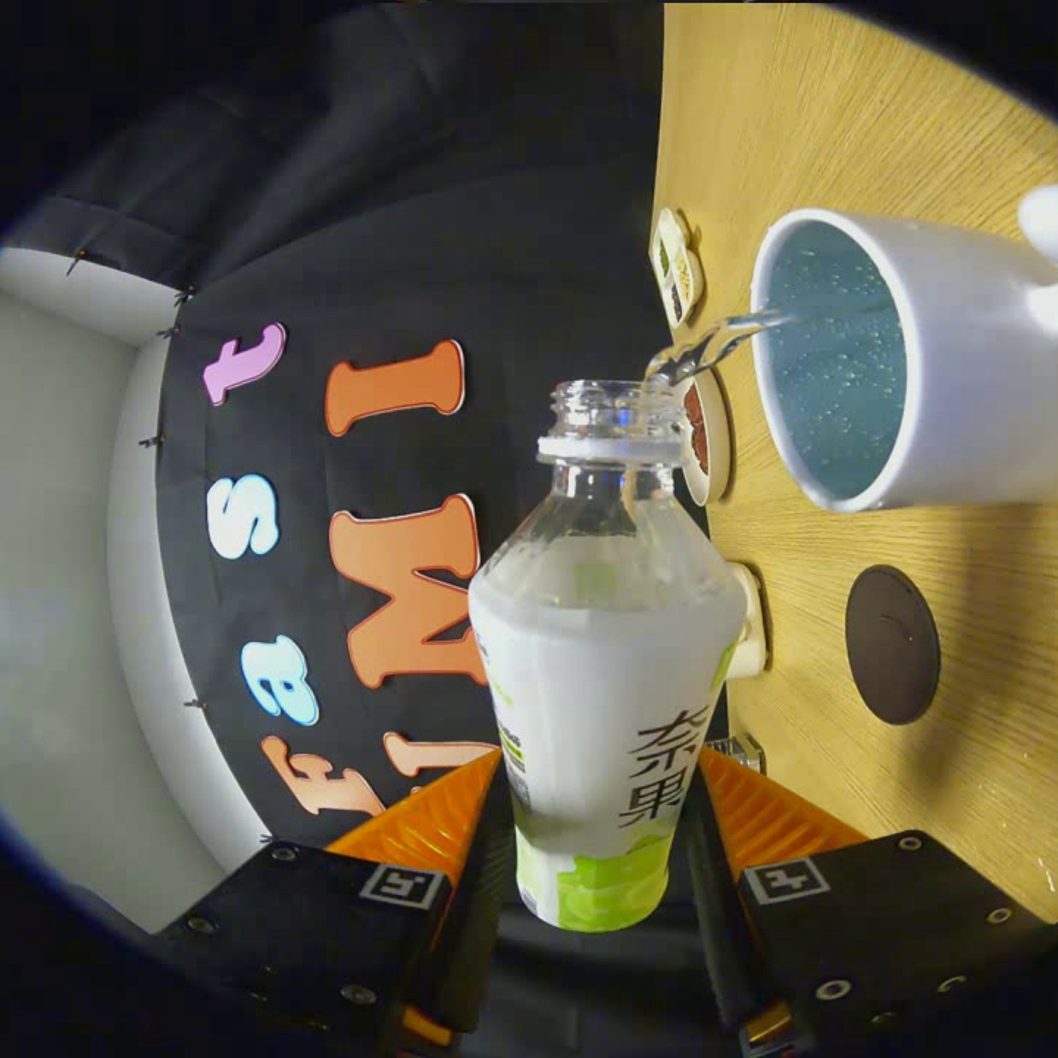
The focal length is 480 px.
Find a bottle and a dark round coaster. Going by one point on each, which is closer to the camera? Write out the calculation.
Bottle: at (607, 604), depth ≈ 8.5 cm
Dark round coaster: at (888, 614), depth ≈ 23.3 cm
Depths: 8.5 < 23.3
Closer to the camera: bottle
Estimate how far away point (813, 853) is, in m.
0.07
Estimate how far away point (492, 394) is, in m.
0.75
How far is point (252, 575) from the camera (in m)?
0.82
